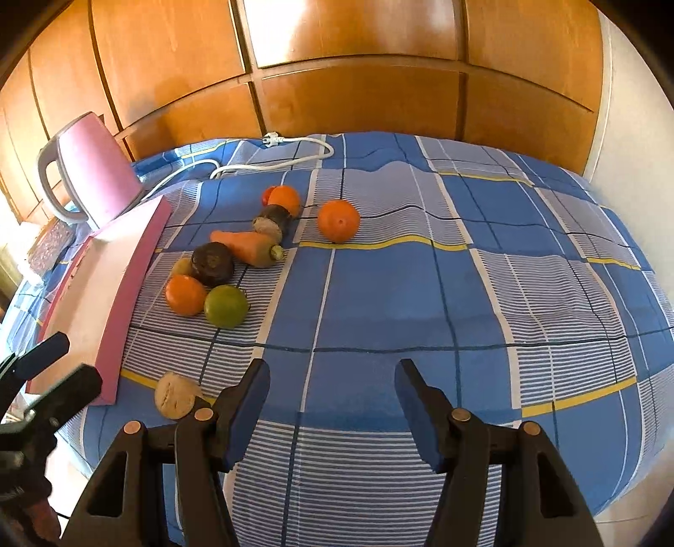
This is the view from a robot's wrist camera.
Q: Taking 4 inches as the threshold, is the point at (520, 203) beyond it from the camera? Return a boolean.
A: True
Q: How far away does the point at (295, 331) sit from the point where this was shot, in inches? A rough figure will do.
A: 7 inches
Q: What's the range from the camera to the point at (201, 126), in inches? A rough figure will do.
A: 16 inches
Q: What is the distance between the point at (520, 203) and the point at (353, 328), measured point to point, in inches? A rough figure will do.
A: 11 inches
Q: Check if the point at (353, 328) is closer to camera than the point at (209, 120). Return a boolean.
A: True
